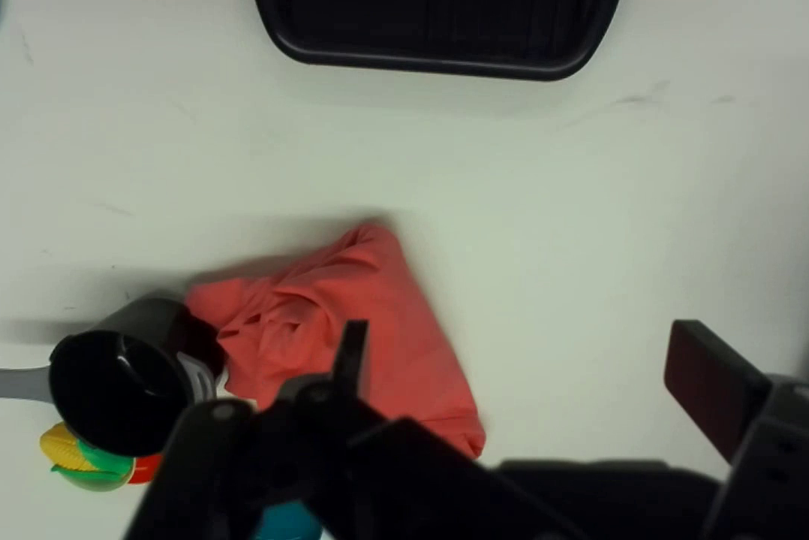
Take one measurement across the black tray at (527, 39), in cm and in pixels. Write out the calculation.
Physical size: about 23.2 cm
Edge pixels: (273, 39), (600, 39)
Size in the image = 600 - 273 = 327 px
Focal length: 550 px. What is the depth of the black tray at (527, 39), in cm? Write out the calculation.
Depth = focal length * physical size / size in the image = 550 * 23.2 / 327 = 39.0 cm
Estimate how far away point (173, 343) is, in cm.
42.8
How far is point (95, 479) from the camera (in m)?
0.50
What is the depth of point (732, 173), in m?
0.44
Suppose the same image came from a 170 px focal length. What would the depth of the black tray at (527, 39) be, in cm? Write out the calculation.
Depth = focal length * physical size / size in the image = 170 * 23.2 / 327 = 12.1 cm
